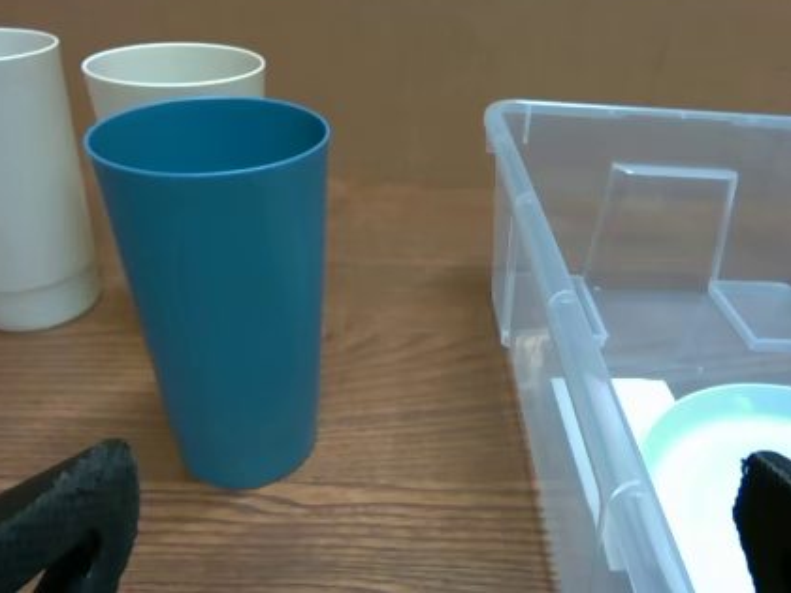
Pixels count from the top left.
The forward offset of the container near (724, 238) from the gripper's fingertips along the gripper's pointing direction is 346 millimeters.
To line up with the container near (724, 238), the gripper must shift right.
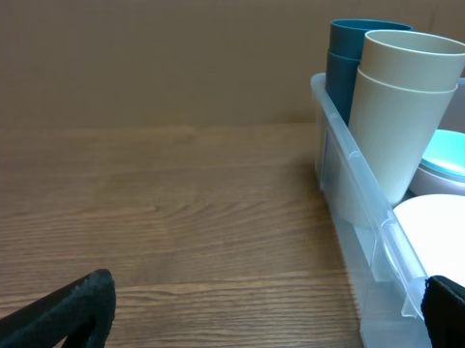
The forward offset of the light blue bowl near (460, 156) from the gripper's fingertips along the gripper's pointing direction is 323 millimeters.
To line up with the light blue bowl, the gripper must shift right.
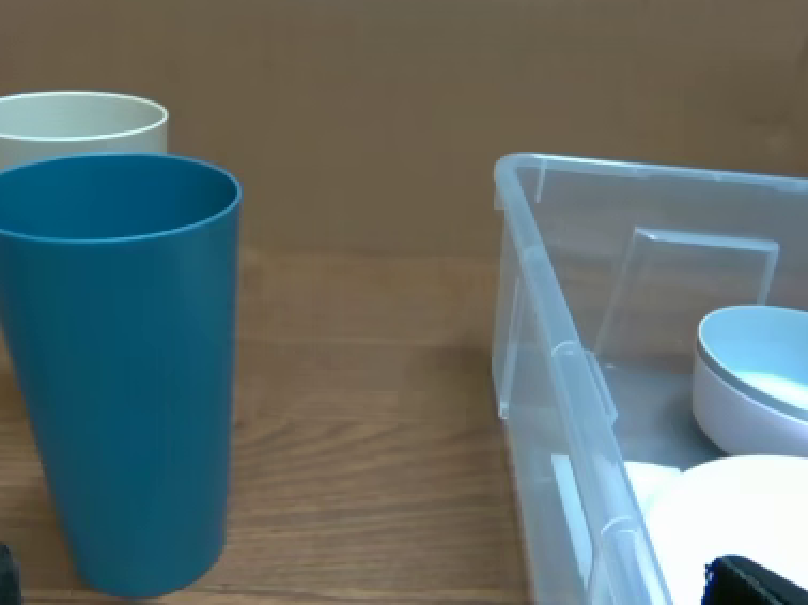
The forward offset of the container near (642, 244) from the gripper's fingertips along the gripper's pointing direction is 339 millimeters.
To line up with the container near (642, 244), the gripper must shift right.
